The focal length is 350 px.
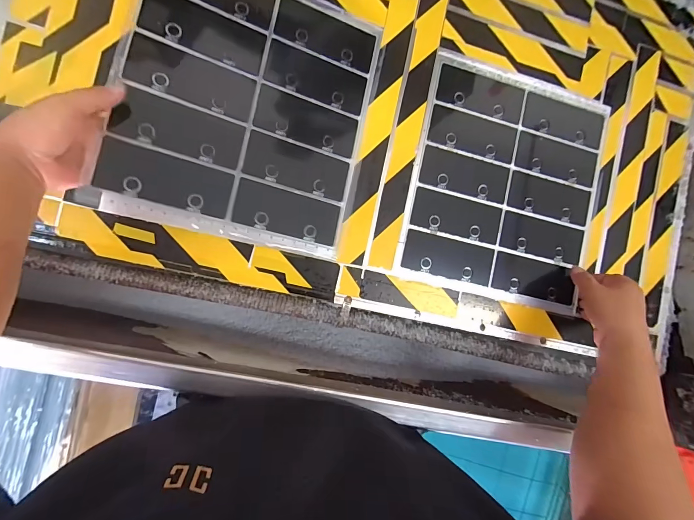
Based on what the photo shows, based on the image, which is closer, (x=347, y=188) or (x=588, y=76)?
(x=347, y=188)

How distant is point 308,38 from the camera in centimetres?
44.9

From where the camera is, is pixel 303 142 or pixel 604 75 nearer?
pixel 303 142

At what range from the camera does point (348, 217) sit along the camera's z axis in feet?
1.536

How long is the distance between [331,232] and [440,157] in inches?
7.51

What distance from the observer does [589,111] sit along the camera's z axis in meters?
0.537

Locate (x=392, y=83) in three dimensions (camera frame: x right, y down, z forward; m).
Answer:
(0.062, -0.245, 0.486)

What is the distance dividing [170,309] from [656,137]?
85.7 cm

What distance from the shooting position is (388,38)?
0.485 m

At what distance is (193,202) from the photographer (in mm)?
393

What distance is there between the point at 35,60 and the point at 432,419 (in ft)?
2.071

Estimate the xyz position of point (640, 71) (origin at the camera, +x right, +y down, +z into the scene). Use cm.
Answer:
(46.2, -29.8, 55.4)

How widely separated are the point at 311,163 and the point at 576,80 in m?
0.436

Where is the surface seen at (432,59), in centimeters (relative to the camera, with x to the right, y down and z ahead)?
(12.0, -28.3, 49.6)

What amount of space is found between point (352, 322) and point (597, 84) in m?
0.522

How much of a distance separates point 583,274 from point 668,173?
0.242 meters

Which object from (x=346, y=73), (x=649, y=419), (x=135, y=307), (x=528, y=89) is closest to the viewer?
(x=649, y=419)

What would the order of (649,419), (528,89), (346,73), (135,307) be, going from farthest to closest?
1. (135,307)
2. (528,89)
3. (346,73)
4. (649,419)

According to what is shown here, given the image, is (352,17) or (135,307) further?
(135,307)

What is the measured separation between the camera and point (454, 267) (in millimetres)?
496

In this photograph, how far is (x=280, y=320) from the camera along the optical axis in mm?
634

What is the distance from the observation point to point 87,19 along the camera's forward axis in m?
0.423

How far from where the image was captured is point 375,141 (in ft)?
1.567
